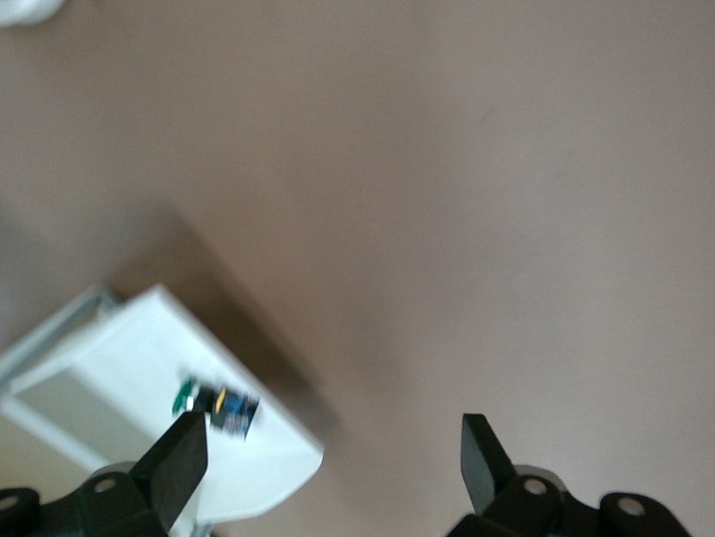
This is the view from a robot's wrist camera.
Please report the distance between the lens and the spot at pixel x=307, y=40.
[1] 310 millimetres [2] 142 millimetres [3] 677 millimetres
[1]
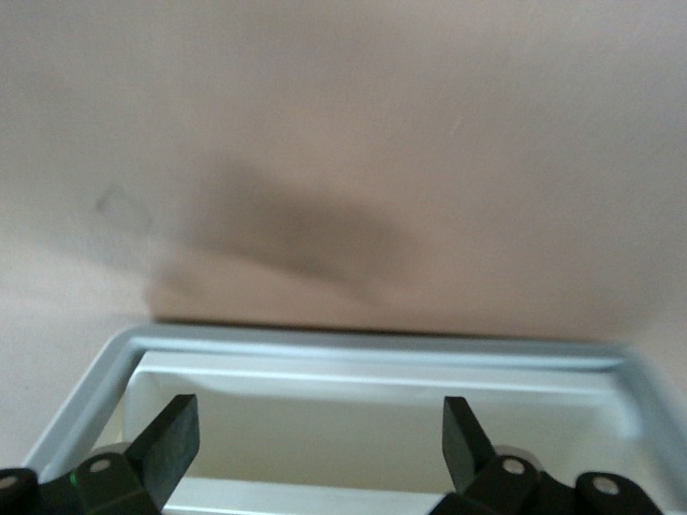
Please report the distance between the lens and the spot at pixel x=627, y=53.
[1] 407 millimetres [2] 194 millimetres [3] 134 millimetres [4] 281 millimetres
[3]
